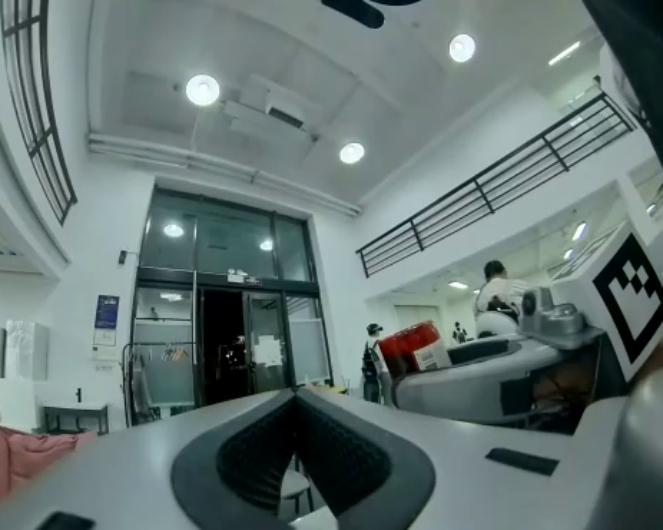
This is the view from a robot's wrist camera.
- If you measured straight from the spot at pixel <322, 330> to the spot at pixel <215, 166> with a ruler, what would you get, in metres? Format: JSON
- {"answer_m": 4.054}
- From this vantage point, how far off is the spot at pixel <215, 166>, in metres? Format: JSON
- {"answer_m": 3.673}
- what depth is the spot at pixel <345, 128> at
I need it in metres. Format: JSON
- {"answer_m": 4.729}
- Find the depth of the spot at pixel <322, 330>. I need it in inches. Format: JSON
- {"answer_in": 180.7}
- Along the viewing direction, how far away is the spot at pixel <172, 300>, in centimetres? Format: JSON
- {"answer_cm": 277.2}
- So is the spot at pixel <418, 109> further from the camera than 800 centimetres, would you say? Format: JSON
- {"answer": false}
